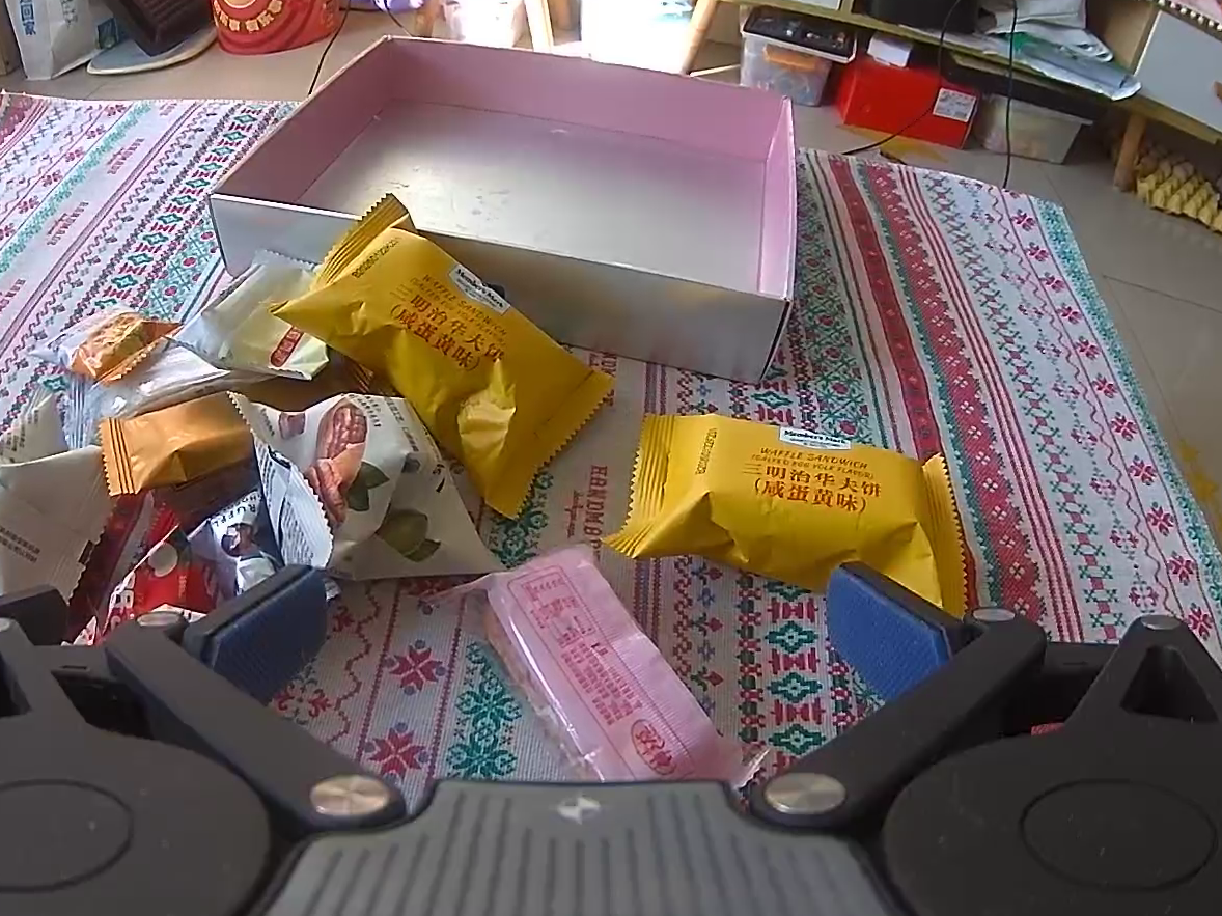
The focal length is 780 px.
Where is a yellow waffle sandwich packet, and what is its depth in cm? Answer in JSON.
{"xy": [780, 502], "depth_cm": 22.0}
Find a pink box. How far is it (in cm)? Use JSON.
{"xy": [625, 202], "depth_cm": 40.0}
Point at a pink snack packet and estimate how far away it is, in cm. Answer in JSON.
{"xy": [579, 657], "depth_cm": 20.2}
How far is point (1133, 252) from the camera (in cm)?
106.4
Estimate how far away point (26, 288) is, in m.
0.329
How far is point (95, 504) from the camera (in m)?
0.221
